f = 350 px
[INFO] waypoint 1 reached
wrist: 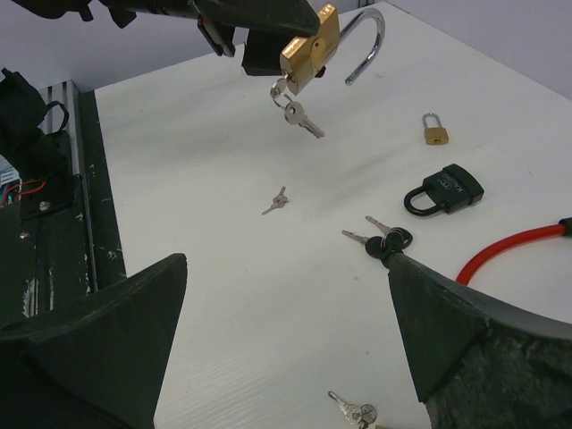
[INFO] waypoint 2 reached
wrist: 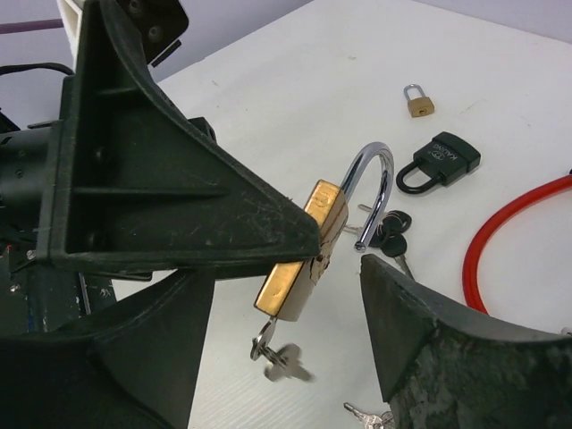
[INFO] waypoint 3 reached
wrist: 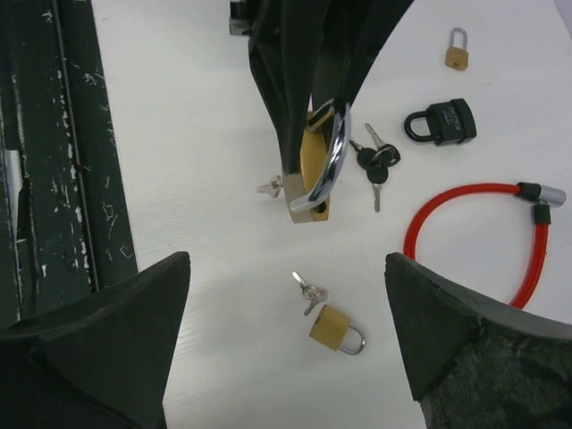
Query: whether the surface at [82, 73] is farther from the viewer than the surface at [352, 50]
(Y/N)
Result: Y.
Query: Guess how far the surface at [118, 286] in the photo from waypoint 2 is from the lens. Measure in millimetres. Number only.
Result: 419
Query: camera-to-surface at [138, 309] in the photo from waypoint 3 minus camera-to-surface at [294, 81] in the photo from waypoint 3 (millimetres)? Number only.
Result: -79
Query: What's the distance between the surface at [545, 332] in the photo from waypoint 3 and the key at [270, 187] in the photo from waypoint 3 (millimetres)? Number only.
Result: 331
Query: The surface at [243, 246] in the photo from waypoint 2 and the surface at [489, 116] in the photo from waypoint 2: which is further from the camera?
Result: surface at [489, 116] in the photo from waypoint 2
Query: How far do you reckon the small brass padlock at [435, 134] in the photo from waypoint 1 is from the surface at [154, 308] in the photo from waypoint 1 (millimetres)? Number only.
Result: 490
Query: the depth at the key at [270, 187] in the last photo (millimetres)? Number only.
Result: 385
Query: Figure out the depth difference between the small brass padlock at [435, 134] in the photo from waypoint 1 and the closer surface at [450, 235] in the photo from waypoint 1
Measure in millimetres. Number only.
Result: 97
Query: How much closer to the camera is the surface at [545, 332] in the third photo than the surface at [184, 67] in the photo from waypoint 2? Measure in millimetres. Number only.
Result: 738
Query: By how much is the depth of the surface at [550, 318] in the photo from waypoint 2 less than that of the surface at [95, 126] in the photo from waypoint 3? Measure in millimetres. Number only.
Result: 98
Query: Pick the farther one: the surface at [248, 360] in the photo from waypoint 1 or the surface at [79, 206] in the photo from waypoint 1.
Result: surface at [79, 206] in the photo from waypoint 1
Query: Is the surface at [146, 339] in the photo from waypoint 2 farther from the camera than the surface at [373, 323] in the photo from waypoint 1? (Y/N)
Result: N.
